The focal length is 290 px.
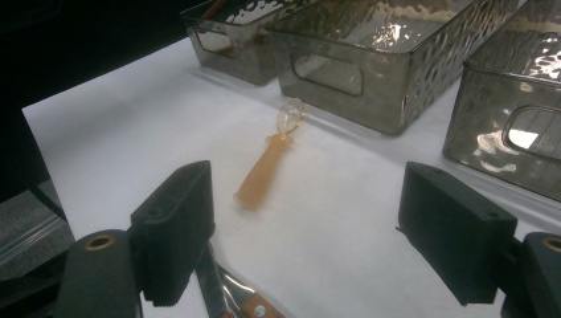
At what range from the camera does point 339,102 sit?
27.3 centimetres

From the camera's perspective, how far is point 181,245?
7.3cm

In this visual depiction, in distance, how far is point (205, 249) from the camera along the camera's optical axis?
195 millimetres

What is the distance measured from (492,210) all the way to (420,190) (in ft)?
0.071

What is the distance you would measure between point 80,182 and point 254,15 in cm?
36.7

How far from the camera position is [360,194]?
21.5 centimetres

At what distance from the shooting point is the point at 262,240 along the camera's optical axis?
201mm

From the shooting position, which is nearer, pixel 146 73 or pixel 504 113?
pixel 504 113

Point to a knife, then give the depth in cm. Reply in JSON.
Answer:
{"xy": [215, 281], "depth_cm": 17.4}

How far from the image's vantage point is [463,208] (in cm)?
7.1

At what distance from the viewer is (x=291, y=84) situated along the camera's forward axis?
1.022 ft

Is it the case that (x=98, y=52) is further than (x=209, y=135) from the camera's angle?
Yes

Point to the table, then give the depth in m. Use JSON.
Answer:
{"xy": [134, 119], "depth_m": 0.357}

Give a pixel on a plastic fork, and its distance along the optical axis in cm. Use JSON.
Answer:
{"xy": [269, 167], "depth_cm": 24.0}

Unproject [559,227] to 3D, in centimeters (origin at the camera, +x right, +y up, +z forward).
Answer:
(16.6, -4.1, 17.0)

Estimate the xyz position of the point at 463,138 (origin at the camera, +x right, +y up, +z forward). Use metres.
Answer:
(0.128, 0.014, 0.199)

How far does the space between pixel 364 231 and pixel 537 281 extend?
0.141m

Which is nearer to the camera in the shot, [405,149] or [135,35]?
[405,149]

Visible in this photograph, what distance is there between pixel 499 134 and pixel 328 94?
141 millimetres

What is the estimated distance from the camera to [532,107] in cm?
15.5
